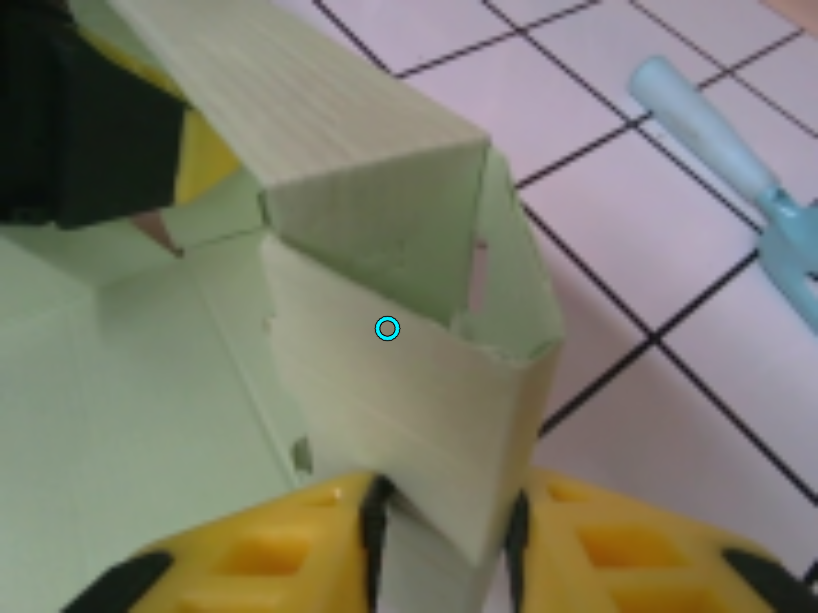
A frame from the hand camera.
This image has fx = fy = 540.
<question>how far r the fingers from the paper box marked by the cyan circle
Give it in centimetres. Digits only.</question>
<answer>3.9</answer>
